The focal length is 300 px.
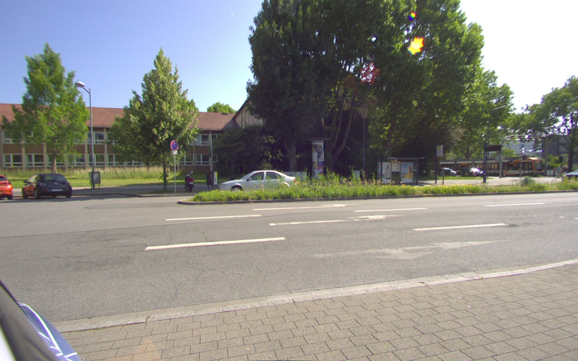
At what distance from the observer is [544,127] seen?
197ft

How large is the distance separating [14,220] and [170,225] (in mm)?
5056

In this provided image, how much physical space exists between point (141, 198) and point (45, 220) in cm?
714

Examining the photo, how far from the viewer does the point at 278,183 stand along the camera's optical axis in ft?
46.1

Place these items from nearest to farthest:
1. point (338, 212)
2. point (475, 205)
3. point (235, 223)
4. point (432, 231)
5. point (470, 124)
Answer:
point (432, 231)
point (235, 223)
point (338, 212)
point (475, 205)
point (470, 124)

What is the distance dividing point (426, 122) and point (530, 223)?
30.4 metres

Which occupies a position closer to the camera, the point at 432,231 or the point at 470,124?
the point at 432,231

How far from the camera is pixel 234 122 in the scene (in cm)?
6348

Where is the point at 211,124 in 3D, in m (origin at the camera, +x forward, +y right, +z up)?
(59.57, -14.50, 10.58)

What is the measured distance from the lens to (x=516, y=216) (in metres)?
9.33

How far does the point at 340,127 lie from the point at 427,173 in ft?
39.3

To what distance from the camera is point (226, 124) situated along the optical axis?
61299mm

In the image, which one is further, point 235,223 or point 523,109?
point 523,109

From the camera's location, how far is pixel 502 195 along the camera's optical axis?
51.4 feet

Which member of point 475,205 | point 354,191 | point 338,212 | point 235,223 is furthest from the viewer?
point 354,191

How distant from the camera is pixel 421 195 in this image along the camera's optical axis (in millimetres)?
14940

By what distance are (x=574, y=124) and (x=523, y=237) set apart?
71.4m

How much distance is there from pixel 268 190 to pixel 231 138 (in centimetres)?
2257

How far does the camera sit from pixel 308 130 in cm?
3788

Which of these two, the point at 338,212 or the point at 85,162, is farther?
the point at 85,162

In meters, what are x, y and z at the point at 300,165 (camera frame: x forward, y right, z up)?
(33.34, 1.77, 1.46)

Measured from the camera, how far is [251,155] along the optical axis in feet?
111

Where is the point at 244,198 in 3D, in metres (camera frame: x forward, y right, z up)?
(12.91, -1.71, -0.78)
